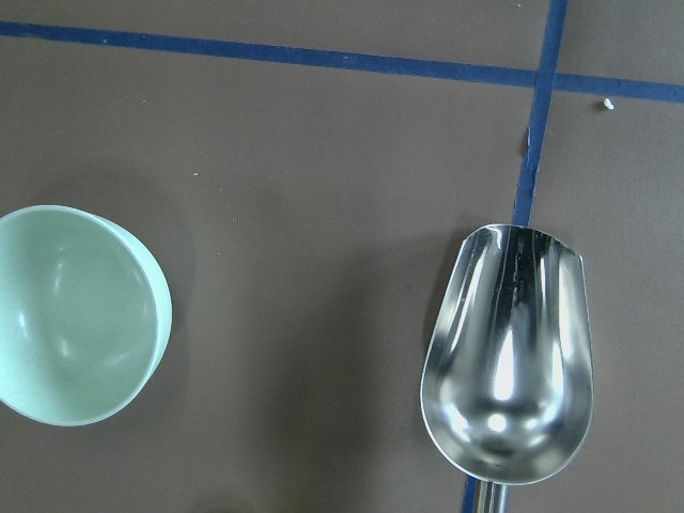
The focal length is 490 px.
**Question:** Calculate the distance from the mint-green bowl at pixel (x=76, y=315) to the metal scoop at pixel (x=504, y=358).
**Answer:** 29.0 cm

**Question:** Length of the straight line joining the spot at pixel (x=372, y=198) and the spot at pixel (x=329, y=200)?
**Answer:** 2.8 cm

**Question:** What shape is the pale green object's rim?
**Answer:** Its rim is round.

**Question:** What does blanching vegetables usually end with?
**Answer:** a plunge into ice water

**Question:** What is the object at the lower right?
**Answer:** a metal scoop

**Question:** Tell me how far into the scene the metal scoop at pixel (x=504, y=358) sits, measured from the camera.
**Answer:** 29.6 cm

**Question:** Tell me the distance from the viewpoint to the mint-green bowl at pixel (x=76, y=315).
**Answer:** 34.7 cm

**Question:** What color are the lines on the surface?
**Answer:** The lines on the surface are blue.

